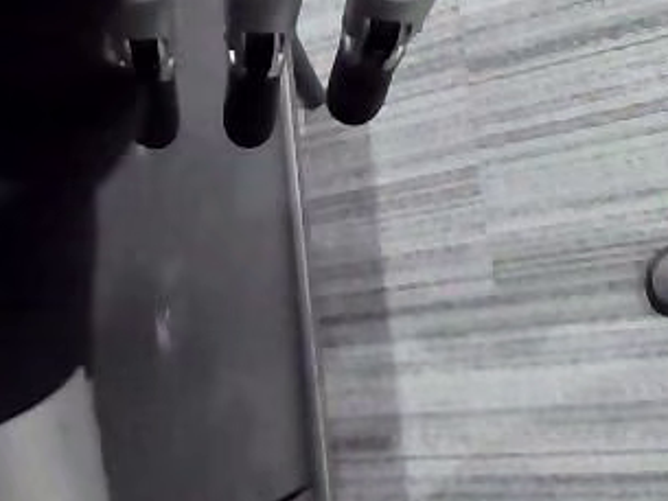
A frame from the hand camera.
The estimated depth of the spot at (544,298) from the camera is 25in.
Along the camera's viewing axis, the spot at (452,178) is 26in out.
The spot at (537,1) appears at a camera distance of 26in.
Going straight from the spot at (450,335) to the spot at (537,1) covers 12in.
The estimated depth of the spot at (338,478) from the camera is 26in.
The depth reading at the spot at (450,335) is 25in.
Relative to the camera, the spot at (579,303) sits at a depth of 24in.
